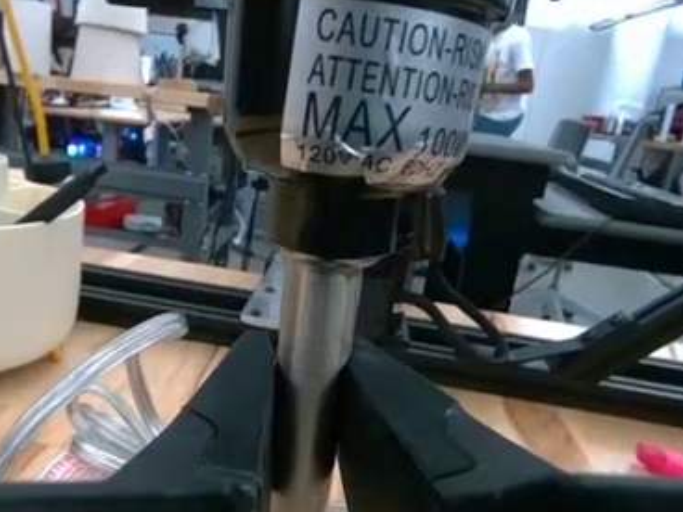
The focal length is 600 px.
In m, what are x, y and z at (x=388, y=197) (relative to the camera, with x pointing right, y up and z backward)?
(0.006, 0.008, -0.083)

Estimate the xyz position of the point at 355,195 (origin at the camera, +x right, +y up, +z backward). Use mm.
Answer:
(1, 8, -81)

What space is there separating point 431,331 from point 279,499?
1.305 ft

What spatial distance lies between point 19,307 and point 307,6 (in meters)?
0.30

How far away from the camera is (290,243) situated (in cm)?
8.3

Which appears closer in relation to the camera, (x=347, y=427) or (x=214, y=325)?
(x=347, y=427)

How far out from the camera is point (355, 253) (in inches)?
3.26

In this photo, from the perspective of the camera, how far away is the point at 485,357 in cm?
45.9

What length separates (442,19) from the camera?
0.07 metres

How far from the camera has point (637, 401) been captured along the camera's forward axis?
1.501 feet

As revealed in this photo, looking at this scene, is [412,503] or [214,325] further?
[214,325]

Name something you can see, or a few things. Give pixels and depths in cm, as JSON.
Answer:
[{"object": "black socket", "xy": [370, 49], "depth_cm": 7.2}]

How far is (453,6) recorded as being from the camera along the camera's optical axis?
73 millimetres

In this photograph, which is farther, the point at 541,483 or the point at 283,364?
the point at 283,364

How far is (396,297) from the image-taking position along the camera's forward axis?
1.430 ft

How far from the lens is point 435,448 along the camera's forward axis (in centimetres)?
6.8
